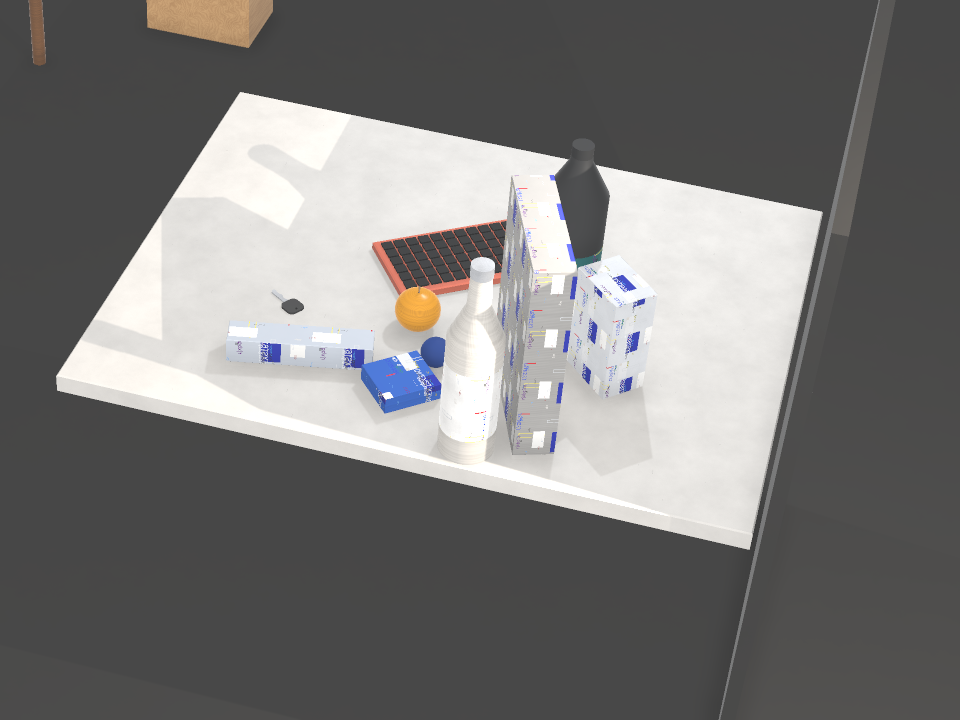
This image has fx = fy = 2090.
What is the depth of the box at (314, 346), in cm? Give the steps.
Real size ≈ 19.9 cm
Opposite edges: (226, 340), (373, 350)
Apparent size = √((373 - 226)² + (350 - 340)²) = 147 px
Depth = focal length · real size / apparent size = 2090 · 19.9 / 147 = 282.9 cm
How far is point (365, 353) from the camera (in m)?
2.837
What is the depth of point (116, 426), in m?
3.650
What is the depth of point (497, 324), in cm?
261.5
